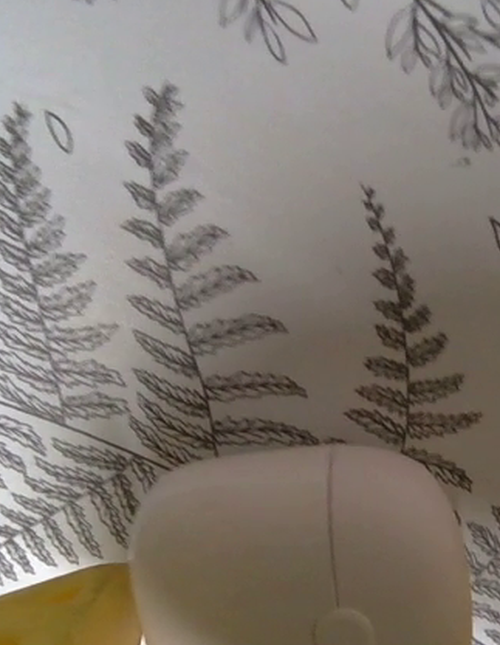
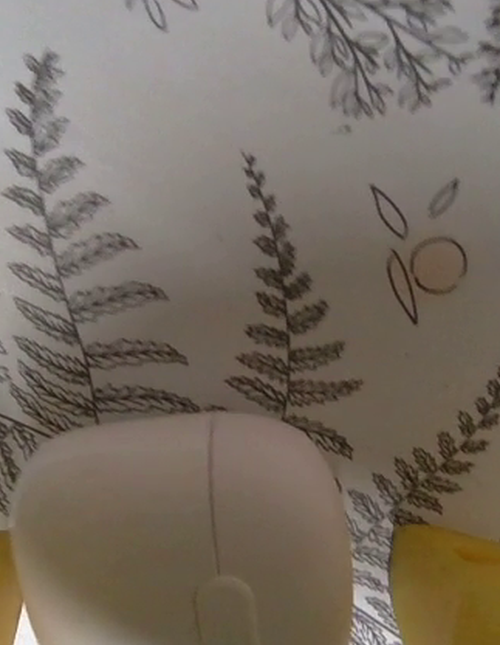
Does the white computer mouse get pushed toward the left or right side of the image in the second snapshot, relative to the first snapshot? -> left
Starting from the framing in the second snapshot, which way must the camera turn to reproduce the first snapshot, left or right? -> left
